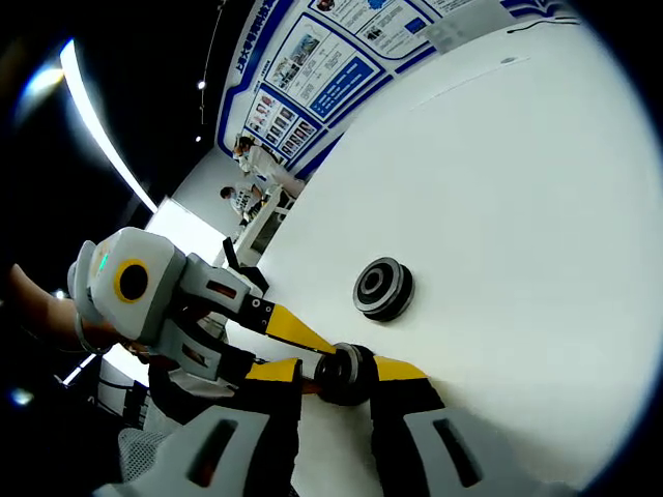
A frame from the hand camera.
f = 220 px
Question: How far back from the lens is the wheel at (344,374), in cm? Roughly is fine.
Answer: The depth is 12 cm.

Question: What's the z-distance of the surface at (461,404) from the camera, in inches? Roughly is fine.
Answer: 3 in or so.

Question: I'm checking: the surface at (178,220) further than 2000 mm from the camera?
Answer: Yep.

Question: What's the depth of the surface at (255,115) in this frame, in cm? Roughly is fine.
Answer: It's about 261 cm away.

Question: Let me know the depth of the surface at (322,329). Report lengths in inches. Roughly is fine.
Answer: Looks like 8 in.

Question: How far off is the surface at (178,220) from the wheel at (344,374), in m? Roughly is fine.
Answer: I get 4.41 m.

